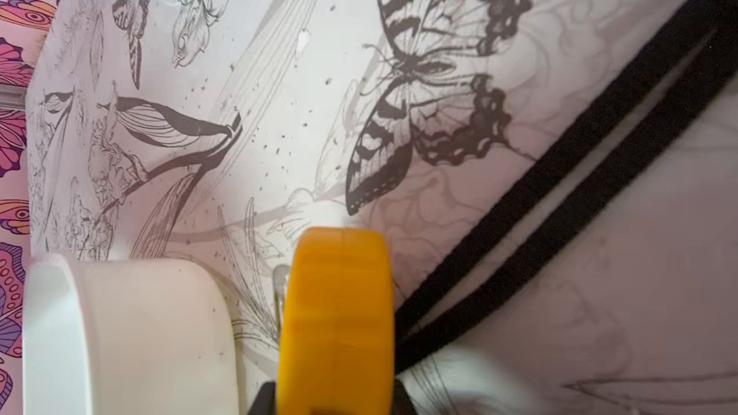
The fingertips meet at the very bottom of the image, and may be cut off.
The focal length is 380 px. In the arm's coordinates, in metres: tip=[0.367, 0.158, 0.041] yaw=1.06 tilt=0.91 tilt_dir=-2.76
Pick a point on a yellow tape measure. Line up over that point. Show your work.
Yellow tape measure: at (337, 312)
Spot straight below the gripper: (404, 367)
Gap right in the picture ~ 0.011 m (as if seen from straight overhead; perspective puts the point's pixel left of the landing spot)
Gap up in the picture ~ 0.025 m
Picture right, in the arm's axes = (cos(yaw), sin(yaw)) = (cos(1.06), sin(1.06)) = (0.489, 0.872)
Picture up, in the arm's axes = (-sin(yaw), cos(yaw)) = (-0.872, 0.489)
Move = gap right * picture right + gap up * picture up = 0.011 * (0.489, 0.872) + 0.025 * (-0.872, 0.489) = (-0.016, 0.022) m
New position = tip + move = (0.367, 0.158) + (-0.016, 0.022) = (0.351, 0.180) m
Length of the move = sqrt((-0.016)**2 + 0.022**2) = 0.027 m
Lined up already (within 0.02 m)? 0.027 >= 0.02, so no
